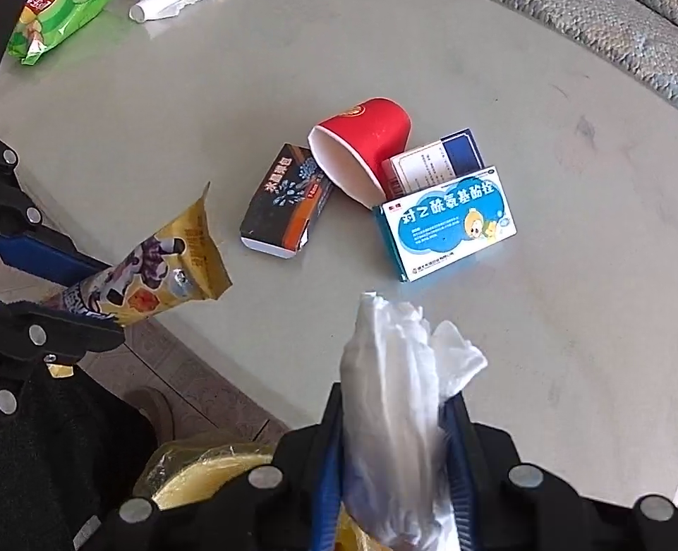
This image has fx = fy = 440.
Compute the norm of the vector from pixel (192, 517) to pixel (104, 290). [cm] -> About 9.5 cm
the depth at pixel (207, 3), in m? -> About 0.540 m
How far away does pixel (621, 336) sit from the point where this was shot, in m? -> About 0.315 m
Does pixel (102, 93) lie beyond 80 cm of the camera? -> No
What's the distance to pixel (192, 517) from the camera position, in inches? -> About 2.8 in
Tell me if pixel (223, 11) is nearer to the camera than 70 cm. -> Yes
